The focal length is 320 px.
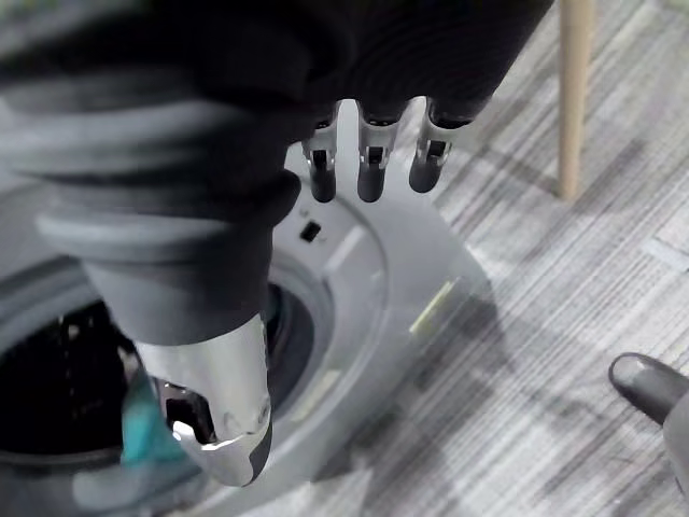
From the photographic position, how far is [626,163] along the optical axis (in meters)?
0.492

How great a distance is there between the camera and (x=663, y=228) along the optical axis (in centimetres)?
45.2

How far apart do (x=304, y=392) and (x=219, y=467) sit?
1.121 ft

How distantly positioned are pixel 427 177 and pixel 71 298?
0.192 metres

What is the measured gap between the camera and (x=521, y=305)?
1.727ft

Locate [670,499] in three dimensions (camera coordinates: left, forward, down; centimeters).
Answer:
(-42.3, 39.2, 28.9)

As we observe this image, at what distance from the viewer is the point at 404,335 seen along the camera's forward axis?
47.7 centimetres

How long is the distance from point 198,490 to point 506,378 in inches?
18.17

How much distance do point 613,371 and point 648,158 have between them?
31.8 centimetres

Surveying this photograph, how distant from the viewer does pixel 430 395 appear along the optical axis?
1.868 feet

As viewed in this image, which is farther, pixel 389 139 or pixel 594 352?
pixel 594 352

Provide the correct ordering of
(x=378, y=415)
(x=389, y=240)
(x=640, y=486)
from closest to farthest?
(x=389, y=240), (x=640, y=486), (x=378, y=415)

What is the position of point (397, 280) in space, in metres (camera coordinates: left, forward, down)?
(-0.069, 0.360, 0.011)

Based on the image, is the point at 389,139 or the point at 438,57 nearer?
the point at 438,57

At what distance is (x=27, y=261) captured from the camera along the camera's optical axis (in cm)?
14.3

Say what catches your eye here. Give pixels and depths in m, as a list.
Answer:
- chair leg (573,97): 0.334 m

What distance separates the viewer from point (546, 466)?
46.5 cm

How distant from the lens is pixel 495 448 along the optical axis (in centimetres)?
50.1
